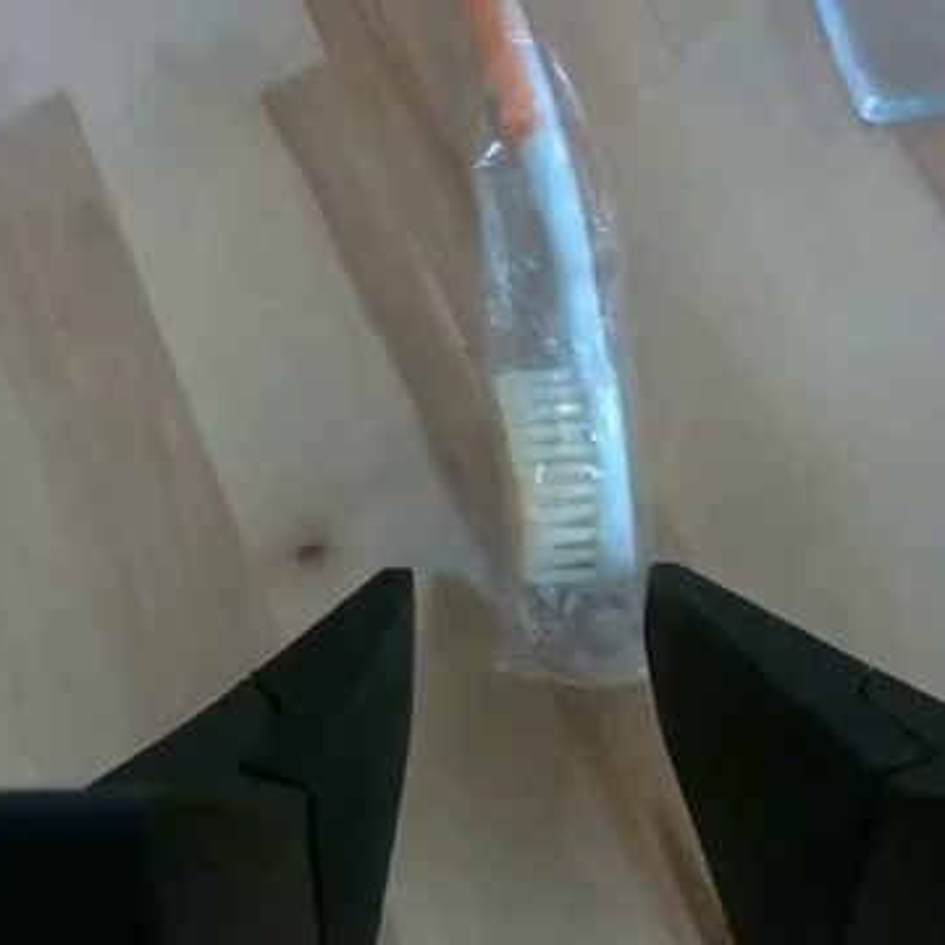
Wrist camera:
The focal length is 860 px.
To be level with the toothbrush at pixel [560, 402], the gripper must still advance 20 millimeters.
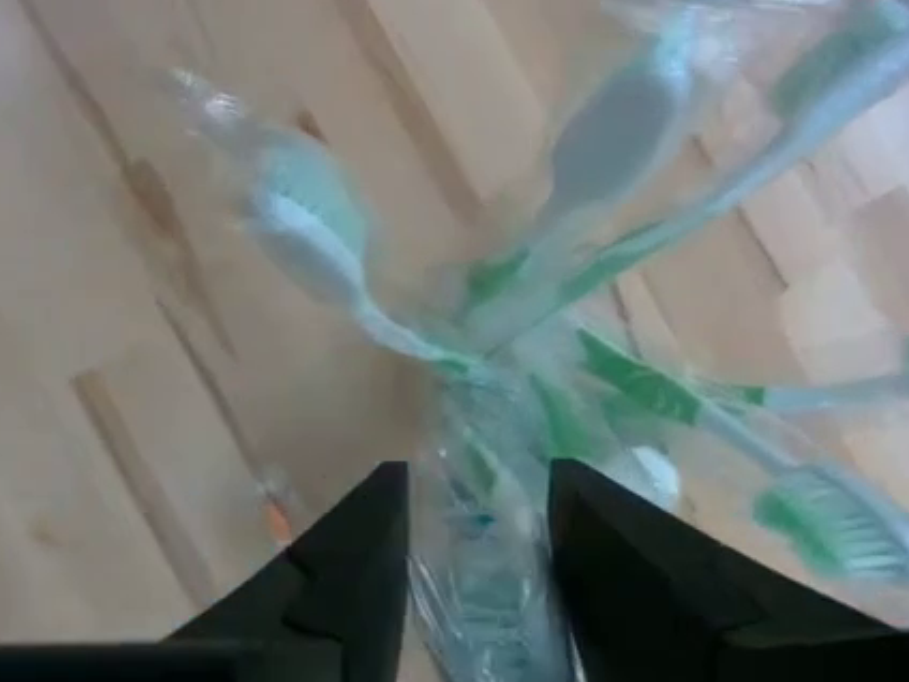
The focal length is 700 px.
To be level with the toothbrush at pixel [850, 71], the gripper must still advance 55 millimeters.
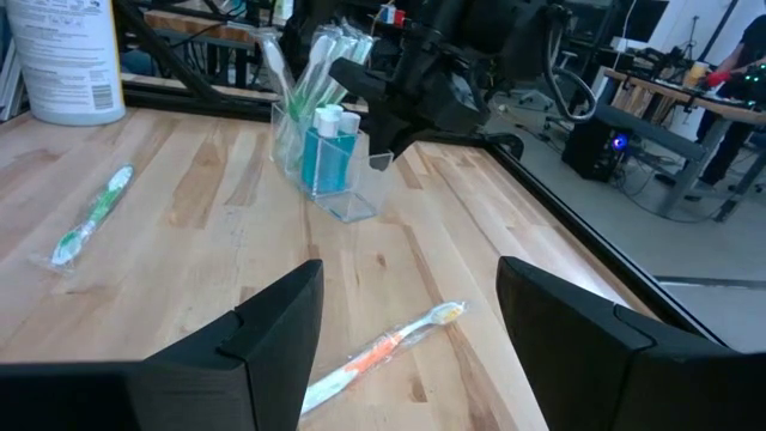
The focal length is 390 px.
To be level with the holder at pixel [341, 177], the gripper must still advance 367 millimeters.
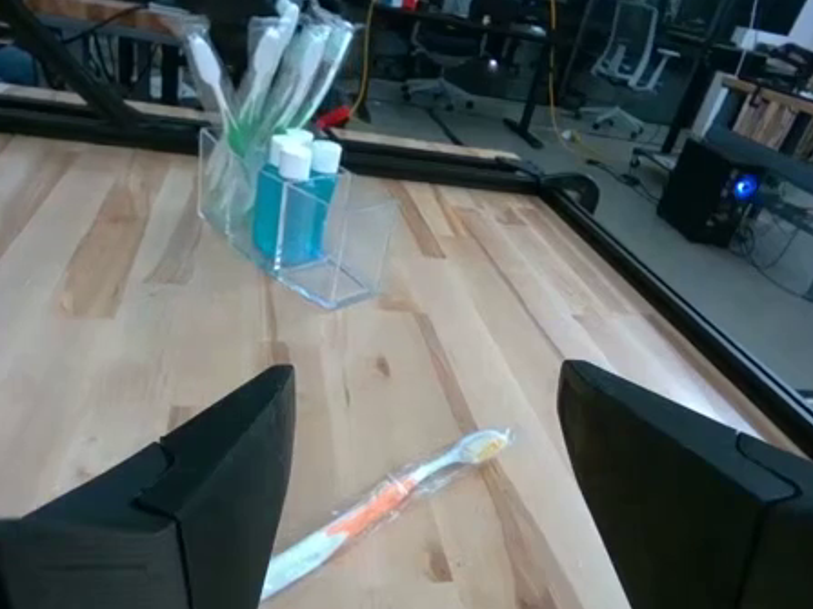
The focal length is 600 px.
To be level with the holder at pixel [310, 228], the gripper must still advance 359 millimeters.
